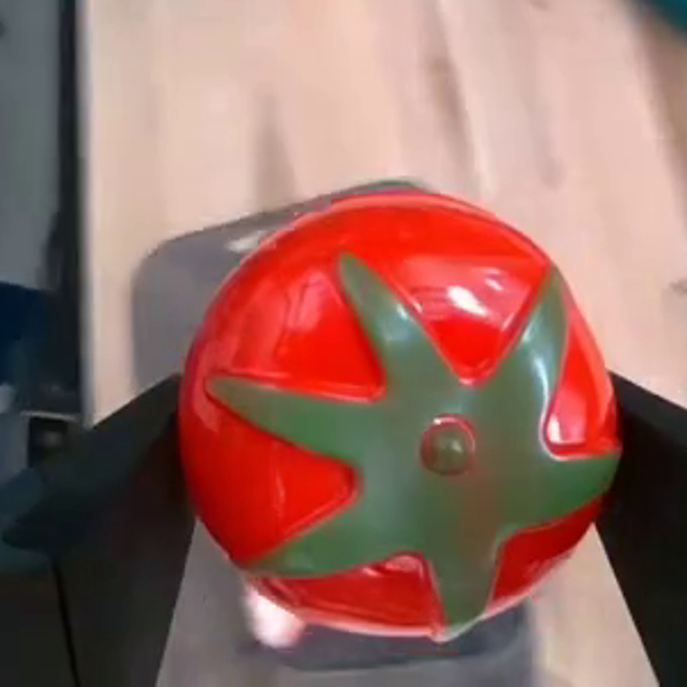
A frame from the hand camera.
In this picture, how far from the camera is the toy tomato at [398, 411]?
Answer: 7.7 centimeters.
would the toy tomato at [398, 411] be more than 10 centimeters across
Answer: No.
